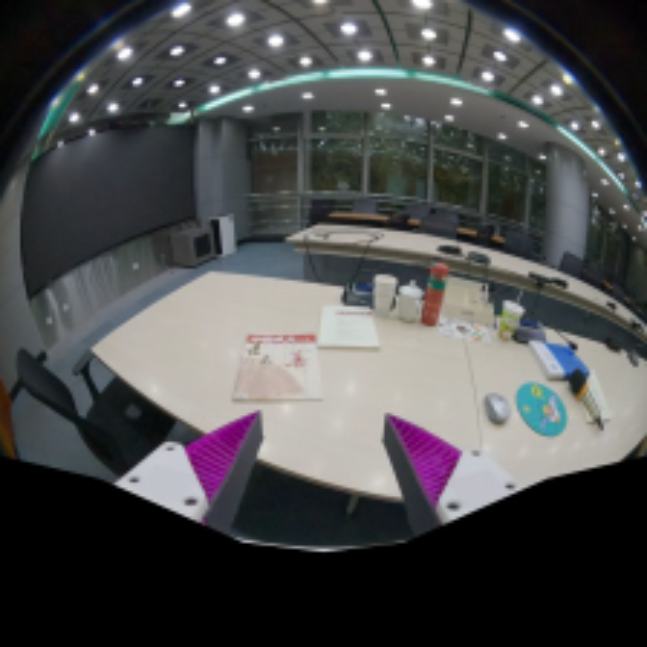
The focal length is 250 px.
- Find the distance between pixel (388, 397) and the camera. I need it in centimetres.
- 57.5cm
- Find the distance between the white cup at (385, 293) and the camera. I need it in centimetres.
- 85.9cm
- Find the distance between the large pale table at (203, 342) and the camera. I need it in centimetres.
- 76.2cm
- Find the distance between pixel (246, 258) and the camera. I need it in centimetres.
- 412.1cm
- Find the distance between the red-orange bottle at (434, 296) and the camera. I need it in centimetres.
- 80.8cm
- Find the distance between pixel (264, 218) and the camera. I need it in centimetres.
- 538.7cm
